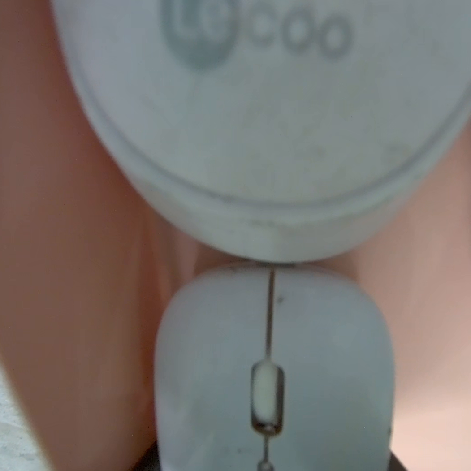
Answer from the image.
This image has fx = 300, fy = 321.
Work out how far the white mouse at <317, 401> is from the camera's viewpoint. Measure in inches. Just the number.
2.4

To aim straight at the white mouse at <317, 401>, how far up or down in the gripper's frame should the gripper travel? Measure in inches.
1.6 up

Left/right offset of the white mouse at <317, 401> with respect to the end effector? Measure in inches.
0.4 right

